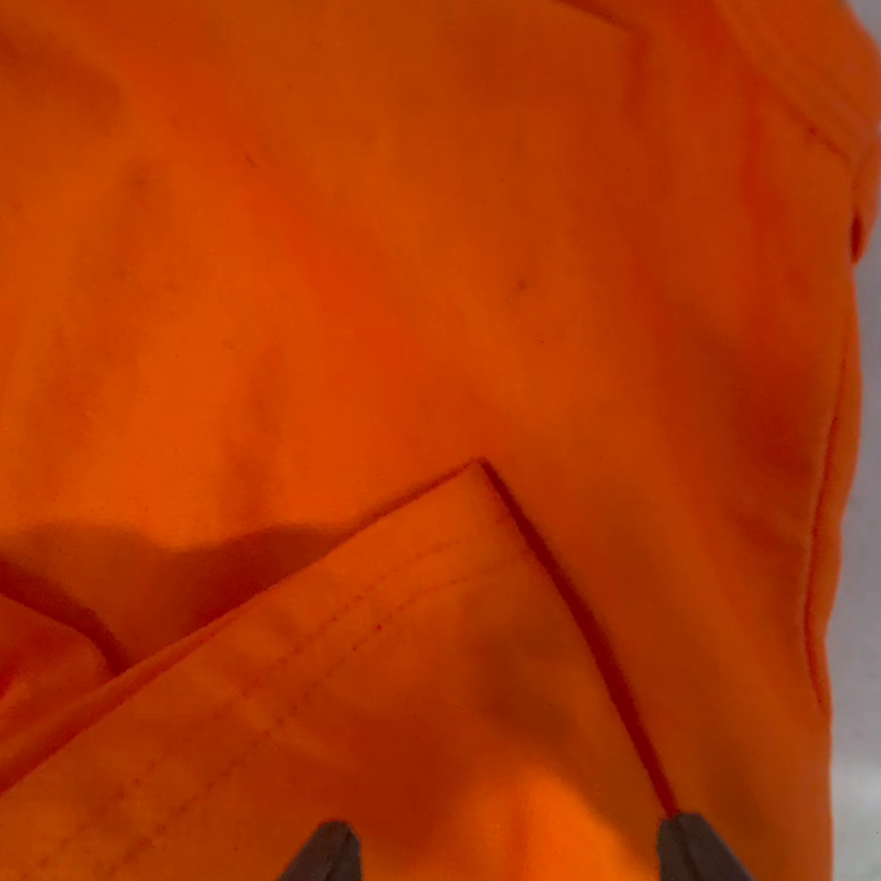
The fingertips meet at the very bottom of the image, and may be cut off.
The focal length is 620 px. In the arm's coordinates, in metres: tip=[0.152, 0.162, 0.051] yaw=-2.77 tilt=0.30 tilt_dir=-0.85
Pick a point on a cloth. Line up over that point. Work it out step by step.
Cloth: pixel (249, 342)
Where the gripper would land: (526, 726)
Gap right in the image ≈ -0.052 m
Gap up in the image ≈ 0.073 m
Image right, in the arm's axes = (cos(yaw), sin(yaw)) = (cos(-2.77), sin(-2.77)) = (-0.932, -0.363)
Image up, in the arm's axes = (-sin(yaw), cos(yaw)) = (0.363, -0.932)
Move = gap right · image right + gap up · image up = -0.052 · (-0.932, -0.363) + 0.073 · (0.363, -0.932) = (0.075, -0.049) m
Goal = tip + move = (0.152, 0.162) + (0.075, -0.049) = (0.227, 0.113) m
Distance to move = √(0.075² + (-0.049)²) = 0.090 m
Lined up already (within 0.02 m)? 0.090 ≥ 0.02, so no
